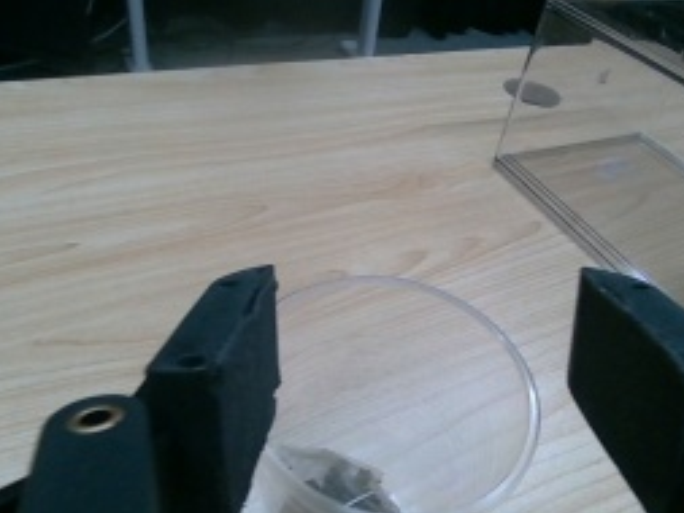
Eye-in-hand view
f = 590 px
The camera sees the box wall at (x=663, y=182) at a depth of 11in.
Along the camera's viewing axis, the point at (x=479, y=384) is 6in out.
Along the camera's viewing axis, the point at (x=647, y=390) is 3in out.
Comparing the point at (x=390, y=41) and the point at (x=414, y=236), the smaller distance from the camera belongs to the point at (x=414, y=236).
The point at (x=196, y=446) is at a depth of 3in.
